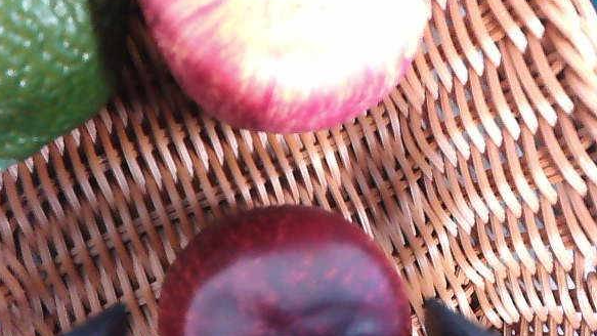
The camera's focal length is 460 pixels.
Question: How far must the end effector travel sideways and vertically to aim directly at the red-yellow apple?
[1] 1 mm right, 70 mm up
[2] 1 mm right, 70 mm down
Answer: [1]

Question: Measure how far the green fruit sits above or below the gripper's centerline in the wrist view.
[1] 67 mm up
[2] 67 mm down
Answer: [1]

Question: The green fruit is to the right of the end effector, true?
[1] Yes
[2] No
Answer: [2]

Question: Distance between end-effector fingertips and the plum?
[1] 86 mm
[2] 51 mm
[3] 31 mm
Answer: [3]

